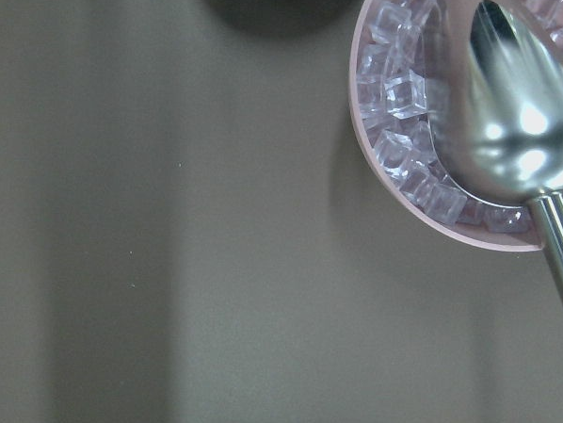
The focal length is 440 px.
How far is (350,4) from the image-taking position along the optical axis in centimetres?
33.5

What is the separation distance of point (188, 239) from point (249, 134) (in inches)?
3.67

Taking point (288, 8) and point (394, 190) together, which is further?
point (288, 8)

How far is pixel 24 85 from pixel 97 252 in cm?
13.4

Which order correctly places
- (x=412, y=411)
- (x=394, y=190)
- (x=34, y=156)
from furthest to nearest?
(x=412, y=411), (x=34, y=156), (x=394, y=190)

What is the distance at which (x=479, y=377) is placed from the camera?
1.155 ft

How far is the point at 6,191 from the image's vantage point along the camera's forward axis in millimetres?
323

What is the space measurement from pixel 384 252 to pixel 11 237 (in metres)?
0.282

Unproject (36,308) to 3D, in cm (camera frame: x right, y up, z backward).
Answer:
(-18.3, -7.2, -32.7)

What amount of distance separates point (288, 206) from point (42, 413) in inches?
9.50

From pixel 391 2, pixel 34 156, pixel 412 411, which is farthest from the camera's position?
pixel 412 411

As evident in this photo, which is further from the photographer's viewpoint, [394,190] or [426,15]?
[426,15]

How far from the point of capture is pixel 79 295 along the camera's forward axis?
0.329 meters

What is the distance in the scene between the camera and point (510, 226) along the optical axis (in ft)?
0.908

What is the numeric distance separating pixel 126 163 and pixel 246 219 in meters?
0.099

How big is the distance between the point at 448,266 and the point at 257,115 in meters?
0.193

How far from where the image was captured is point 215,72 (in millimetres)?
330

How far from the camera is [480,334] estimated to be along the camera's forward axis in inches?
13.82

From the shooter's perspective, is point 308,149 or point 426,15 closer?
point 426,15

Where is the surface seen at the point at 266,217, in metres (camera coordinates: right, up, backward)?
(-0.011, -0.004, -0.336)

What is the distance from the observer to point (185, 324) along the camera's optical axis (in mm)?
335

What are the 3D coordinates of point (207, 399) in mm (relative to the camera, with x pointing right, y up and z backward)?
(-57, -145, -338)

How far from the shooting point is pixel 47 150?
0.324m
